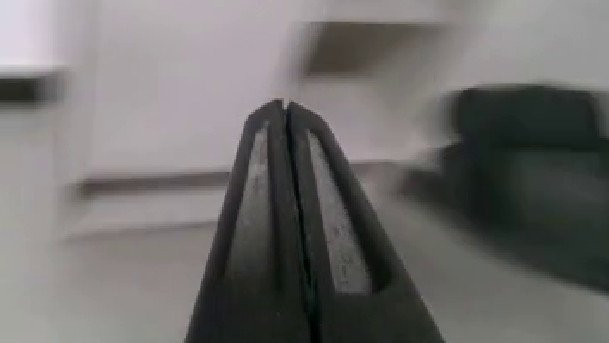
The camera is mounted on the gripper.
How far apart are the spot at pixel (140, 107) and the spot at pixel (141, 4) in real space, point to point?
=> 12.5 cm
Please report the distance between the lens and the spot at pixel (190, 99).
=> 56.3 cm
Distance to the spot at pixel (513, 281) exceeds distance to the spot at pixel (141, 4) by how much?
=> 43.2 cm
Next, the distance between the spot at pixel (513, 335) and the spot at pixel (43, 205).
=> 66.6 cm
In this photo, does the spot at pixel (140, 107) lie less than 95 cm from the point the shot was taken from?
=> yes
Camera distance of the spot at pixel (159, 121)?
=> 57.0 cm
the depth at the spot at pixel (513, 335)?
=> 83.2 cm
